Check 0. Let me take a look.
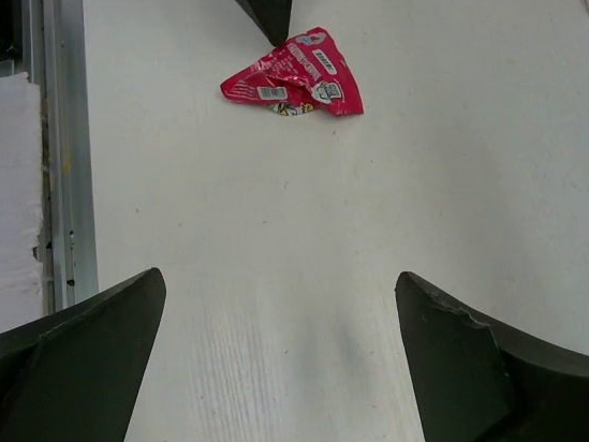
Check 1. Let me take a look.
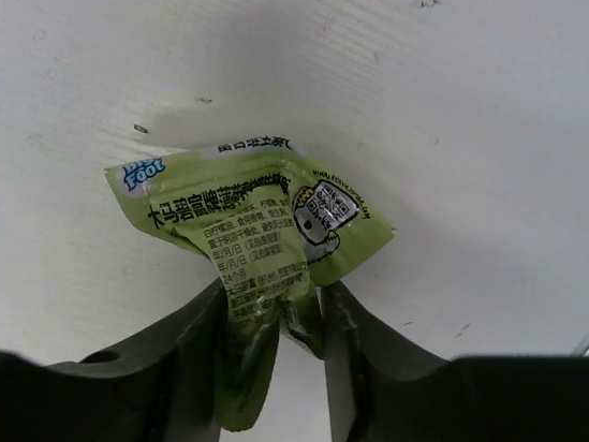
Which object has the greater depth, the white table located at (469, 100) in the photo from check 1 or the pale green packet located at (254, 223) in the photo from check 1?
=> The farther one is the white table.
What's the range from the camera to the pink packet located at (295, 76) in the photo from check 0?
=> Somewhere near 337 mm.
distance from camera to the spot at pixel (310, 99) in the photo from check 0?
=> 337 mm or so.
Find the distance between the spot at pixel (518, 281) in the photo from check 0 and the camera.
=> The depth is 287 mm.
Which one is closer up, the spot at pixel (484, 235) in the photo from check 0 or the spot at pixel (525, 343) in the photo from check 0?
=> The spot at pixel (525, 343) in the photo from check 0 is closer.
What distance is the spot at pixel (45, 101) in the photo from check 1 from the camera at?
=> Around 125 mm.
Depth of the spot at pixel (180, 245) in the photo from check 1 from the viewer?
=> It's about 113 mm away.
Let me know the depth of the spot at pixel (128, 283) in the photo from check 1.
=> About 151 mm from the camera.
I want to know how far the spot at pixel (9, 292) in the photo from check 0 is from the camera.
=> About 322 mm.
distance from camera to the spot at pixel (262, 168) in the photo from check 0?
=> Looks like 331 mm.
